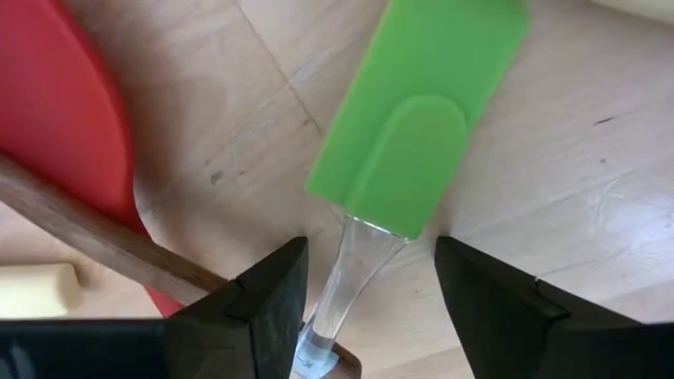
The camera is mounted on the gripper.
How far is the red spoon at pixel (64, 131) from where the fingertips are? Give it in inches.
Roughly 3.6 in
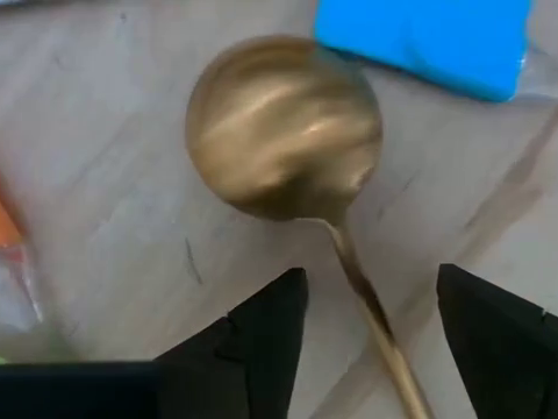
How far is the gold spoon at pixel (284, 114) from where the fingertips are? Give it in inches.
Roughly 2.0 in
